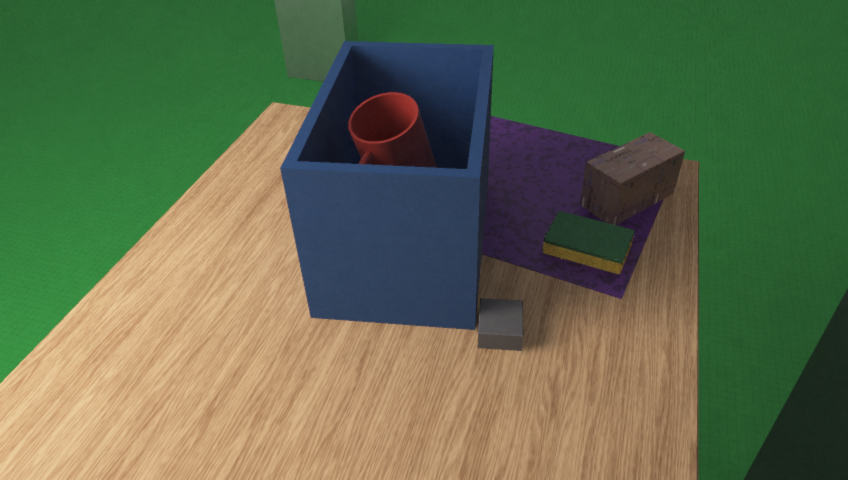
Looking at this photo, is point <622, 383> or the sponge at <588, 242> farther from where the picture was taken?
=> the sponge at <588, 242>
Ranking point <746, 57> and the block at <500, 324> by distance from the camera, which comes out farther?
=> point <746, 57>
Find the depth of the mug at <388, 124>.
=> 816 millimetres
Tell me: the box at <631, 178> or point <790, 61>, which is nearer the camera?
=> the box at <631, 178>
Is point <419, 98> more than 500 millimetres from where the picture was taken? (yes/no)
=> yes
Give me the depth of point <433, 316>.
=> 779 millimetres
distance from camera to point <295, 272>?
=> 873 millimetres
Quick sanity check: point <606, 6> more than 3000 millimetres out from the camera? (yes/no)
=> yes
